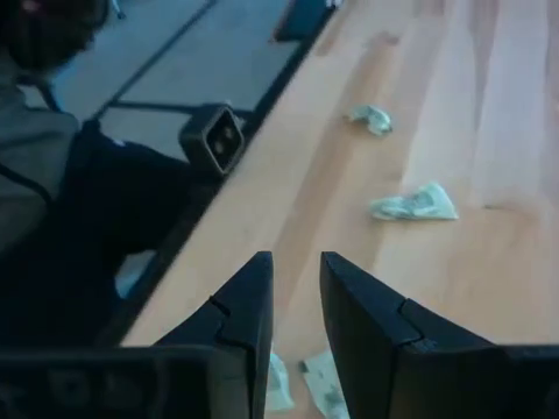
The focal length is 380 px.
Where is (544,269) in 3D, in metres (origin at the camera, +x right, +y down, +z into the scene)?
(0.154, 0.035, 0.224)

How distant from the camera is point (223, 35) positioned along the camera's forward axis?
7.357ft

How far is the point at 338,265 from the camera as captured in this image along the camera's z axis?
97mm

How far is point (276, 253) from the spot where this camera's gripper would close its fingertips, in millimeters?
162

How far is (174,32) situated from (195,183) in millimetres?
2427

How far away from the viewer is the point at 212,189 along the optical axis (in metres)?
0.321

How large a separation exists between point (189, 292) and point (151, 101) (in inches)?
72.97

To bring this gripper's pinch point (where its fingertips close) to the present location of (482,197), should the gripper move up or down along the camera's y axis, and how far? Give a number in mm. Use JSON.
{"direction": "up", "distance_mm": 26}

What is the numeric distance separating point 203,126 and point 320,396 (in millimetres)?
206

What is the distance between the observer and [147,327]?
254mm

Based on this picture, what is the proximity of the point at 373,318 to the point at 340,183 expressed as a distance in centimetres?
23.3

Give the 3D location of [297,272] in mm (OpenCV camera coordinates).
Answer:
(12, 43, 257)

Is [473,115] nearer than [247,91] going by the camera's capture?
Yes

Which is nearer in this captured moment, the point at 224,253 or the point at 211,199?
the point at 224,253

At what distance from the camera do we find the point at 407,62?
0.386 metres

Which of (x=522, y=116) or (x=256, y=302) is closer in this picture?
(x=256, y=302)

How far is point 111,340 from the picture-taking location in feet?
0.837

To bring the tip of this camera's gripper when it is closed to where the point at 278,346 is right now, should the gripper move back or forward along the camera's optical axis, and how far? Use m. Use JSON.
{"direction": "forward", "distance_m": 0.118}

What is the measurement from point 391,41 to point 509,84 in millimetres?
137

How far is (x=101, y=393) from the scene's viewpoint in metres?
0.034

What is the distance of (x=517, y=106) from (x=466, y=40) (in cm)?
11.7

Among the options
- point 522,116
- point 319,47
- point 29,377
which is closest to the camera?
point 29,377

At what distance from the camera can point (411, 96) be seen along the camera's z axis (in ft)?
1.144

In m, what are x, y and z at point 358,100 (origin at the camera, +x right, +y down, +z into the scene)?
(0.074, -0.103, 0.362)

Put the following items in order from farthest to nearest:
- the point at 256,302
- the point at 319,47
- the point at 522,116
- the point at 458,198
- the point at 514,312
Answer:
1. the point at 319,47
2. the point at 522,116
3. the point at 458,198
4. the point at 514,312
5. the point at 256,302

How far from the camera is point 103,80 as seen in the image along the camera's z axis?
84.77 inches

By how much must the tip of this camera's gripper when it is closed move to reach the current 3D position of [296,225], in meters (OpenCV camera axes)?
(0.005, -0.006, 0.173)
